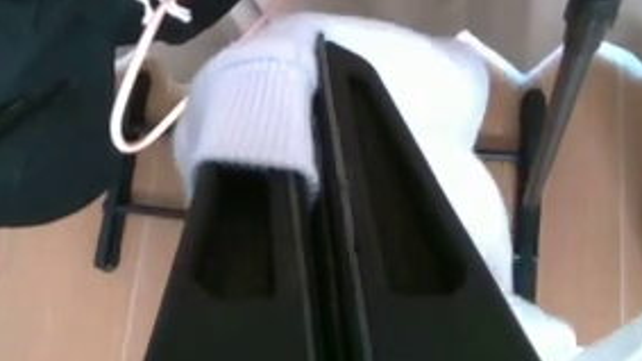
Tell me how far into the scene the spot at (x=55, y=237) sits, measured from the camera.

Around 144.6 cm.

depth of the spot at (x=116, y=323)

The camera is 138.3 cm from the spot at (x=116, y=323).

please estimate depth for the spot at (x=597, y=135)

Around 130.0 cm.

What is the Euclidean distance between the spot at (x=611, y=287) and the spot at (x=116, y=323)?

Roughly 86.0 cm.

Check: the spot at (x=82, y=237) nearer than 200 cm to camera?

yes

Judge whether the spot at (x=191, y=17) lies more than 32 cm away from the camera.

yes

